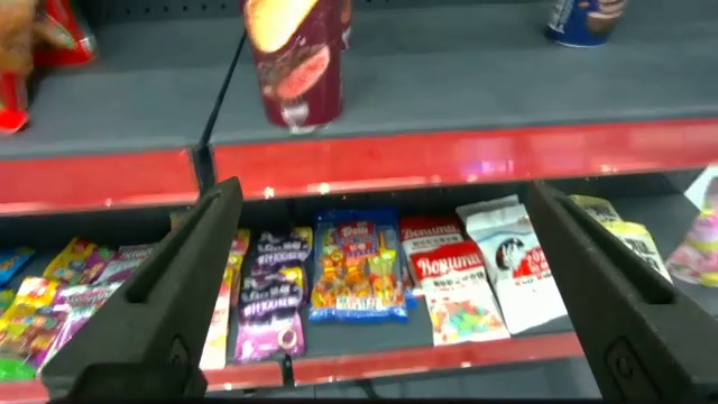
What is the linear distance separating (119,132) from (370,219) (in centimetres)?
48.8

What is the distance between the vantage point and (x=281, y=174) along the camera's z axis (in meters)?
0.288

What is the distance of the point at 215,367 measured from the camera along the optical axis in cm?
56.2

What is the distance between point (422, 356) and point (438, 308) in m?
0.081

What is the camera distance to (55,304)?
0.660m

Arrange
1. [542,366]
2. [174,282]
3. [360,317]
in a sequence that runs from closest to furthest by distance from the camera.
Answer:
[174,282] < [360,317] < [542,366]

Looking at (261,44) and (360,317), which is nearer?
(261,44)

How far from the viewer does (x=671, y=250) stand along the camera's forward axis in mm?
698

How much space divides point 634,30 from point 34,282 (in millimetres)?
1018

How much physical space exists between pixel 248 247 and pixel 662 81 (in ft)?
2.119

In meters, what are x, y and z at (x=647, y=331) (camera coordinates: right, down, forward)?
(0.059, 0.025, 0.074)

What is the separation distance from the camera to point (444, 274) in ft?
2.064

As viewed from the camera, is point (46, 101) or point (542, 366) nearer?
point (46, 101)

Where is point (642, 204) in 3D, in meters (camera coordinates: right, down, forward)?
(0.617, -0.012, 0.785)

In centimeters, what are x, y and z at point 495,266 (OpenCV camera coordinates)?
(24.2, 9.8, 64.0)

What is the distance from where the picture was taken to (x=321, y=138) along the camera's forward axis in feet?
0.924

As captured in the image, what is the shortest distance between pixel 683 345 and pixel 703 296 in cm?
79.9

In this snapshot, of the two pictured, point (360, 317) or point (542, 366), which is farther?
point (542, 366)

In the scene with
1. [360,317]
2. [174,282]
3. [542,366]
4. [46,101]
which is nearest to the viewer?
[174,282]

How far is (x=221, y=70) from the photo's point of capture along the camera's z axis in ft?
1.230

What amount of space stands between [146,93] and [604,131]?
401 mm

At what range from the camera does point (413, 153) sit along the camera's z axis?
0.286m

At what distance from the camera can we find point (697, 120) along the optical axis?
29.0 cm
